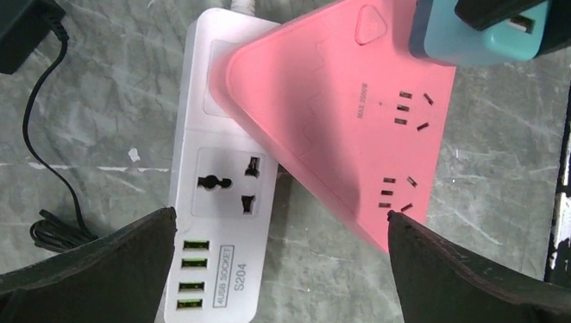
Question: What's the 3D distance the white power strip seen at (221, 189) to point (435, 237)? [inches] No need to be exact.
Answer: That's roughly 4 in.

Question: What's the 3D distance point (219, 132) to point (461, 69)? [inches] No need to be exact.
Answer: That's roughly 6 in.

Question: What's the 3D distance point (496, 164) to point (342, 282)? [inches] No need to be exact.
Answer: That's roughly 5 in.

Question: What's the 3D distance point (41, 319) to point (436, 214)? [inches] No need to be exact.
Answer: That's roughly 8 in.

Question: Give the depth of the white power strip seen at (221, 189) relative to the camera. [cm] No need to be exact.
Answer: Maybe 18 cm.

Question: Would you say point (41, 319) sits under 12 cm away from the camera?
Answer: yep

